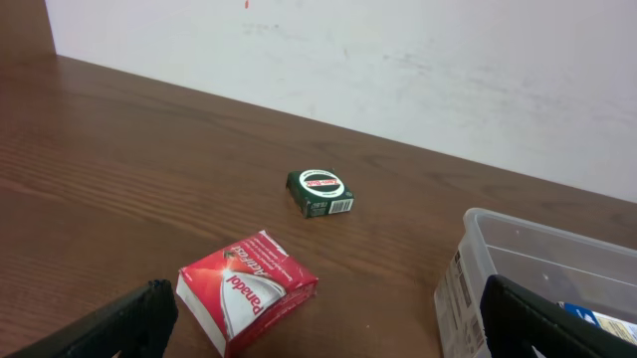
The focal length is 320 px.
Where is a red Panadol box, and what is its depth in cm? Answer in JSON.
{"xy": [246, 283], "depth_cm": 24.1}
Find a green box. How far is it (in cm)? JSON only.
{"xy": [321, 194], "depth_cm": 37.5}
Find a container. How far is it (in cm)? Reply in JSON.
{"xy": [575, 268], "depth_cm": 29.5}
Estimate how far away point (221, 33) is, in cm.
55.4
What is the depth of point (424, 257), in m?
0.366
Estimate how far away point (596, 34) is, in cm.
48.8
